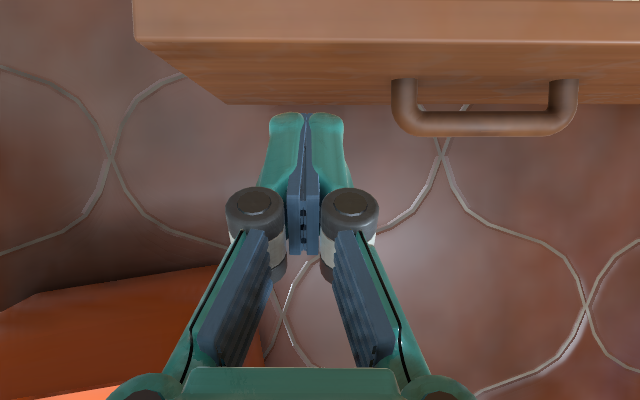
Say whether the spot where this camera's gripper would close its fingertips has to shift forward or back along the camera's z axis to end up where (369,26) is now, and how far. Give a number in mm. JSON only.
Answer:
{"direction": "forward", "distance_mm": 23}

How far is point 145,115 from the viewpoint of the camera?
17.25 inches

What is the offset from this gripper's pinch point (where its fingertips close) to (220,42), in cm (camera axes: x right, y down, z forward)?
(-3.4, -5.0, 2.2)

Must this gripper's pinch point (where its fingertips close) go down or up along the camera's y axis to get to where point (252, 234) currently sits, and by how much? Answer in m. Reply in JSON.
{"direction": "down", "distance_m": 0.020}

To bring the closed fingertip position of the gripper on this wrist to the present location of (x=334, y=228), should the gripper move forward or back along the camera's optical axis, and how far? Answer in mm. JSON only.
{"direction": "back", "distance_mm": 37}

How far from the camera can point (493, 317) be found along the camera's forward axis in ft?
1.598

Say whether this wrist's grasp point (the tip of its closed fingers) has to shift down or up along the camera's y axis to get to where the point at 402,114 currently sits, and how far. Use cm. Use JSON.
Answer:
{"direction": "up", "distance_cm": 3.9}

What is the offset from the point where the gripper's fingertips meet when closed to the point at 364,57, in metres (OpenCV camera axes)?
(0.025, -0.053, 0.048)

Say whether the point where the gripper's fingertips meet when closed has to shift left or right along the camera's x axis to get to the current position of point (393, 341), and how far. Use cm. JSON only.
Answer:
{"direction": "right", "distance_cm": 1.9}

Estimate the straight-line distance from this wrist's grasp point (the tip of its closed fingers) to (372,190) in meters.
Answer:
0.332

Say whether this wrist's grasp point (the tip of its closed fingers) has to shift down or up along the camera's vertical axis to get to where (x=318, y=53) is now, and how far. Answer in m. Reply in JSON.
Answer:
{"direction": "up", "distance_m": 0.052}

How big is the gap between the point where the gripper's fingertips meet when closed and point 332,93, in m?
0.171

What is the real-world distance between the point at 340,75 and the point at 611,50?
126mm

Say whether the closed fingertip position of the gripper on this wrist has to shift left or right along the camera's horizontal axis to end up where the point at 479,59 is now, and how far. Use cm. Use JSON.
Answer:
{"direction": "right", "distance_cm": 8.0}

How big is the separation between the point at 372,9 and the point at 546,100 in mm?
251

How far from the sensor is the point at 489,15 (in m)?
0.161

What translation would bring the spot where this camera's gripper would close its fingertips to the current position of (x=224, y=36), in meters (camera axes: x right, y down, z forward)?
(-0.032, -0.052, 0.021)

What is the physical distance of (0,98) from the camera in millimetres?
428

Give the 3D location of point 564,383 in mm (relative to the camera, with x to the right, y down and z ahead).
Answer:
(305, 229, 502)

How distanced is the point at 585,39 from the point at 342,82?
127 mm
